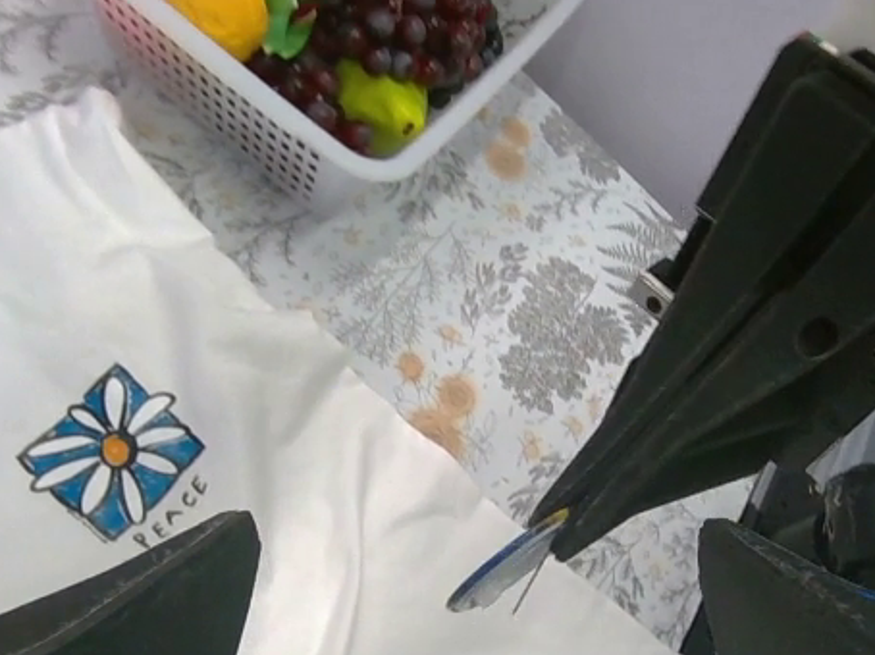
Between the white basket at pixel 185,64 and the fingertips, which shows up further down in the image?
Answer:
the fingertips
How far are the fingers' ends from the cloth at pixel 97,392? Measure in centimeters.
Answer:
35.0 centimeters
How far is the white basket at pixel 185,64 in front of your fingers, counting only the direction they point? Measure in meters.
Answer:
0.390 meters
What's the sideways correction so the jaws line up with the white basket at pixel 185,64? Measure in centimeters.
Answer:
left 18.3 centimeters
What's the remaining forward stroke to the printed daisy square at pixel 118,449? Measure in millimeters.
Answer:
181 millimeters
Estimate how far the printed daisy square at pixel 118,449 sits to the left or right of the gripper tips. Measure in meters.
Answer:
left 0.202 meters
